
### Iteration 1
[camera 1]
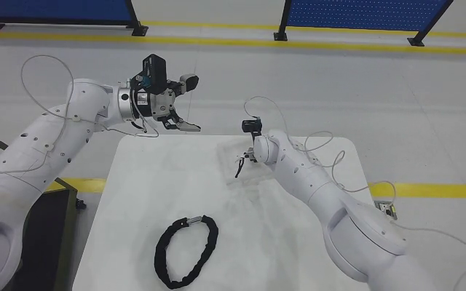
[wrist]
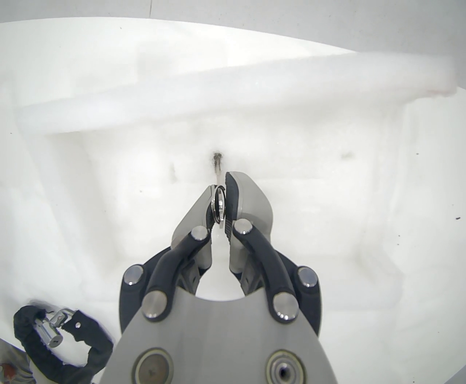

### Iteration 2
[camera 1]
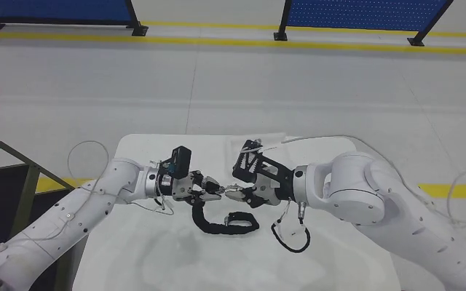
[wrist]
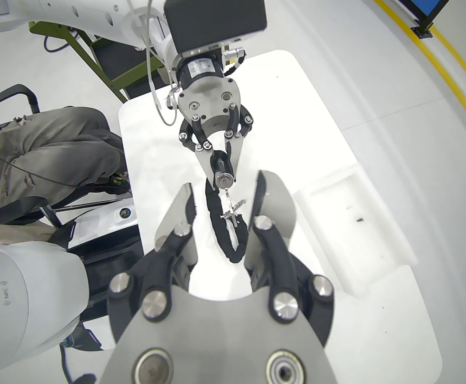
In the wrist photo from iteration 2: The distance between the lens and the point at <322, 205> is 419 millimeters.
